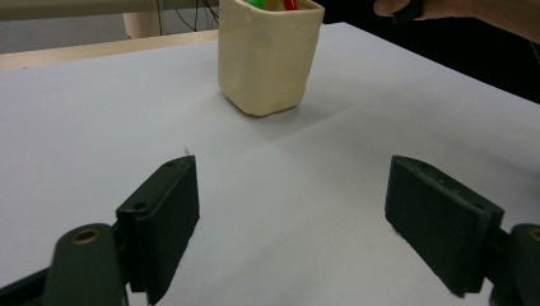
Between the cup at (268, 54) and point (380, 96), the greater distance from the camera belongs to point (380, 96).
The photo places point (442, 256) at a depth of 7.6 cm.
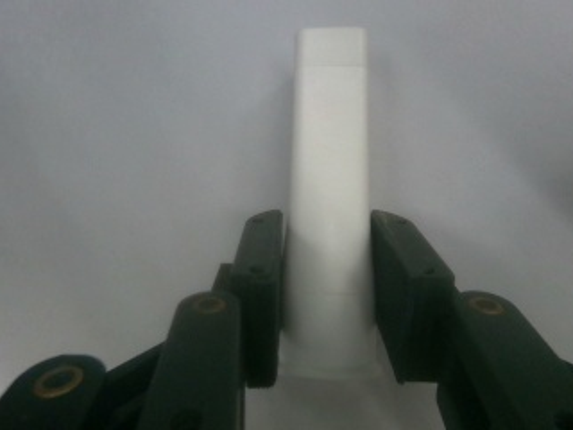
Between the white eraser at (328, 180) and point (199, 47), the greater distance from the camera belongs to point (199, 47).
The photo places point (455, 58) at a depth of 12.0 cm.
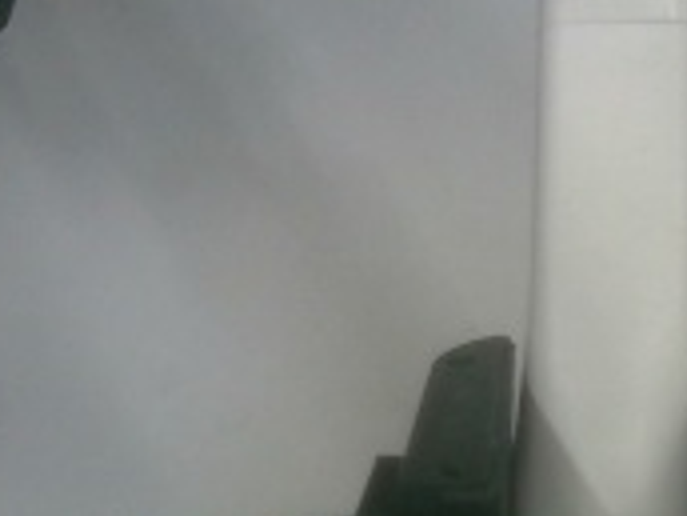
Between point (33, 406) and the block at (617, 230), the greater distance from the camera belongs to point (33, 406).
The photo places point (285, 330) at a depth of 20.4 cm.
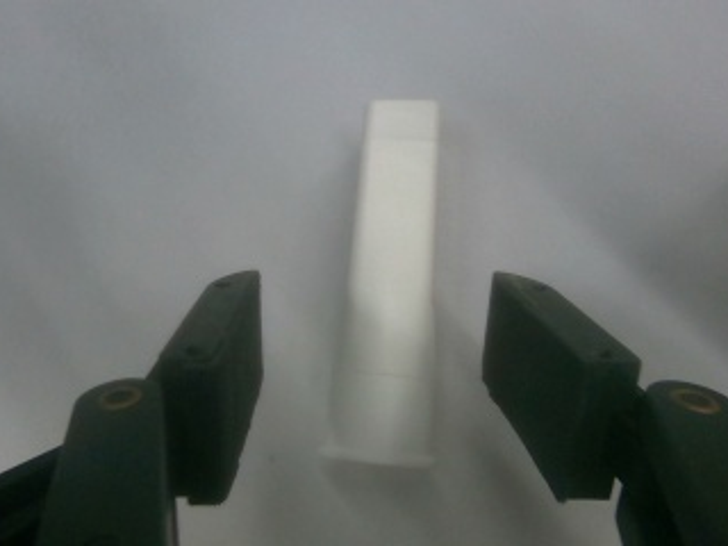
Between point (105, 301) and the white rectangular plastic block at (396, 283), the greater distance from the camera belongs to point (105, 301).
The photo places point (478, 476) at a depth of 12.2 cm.
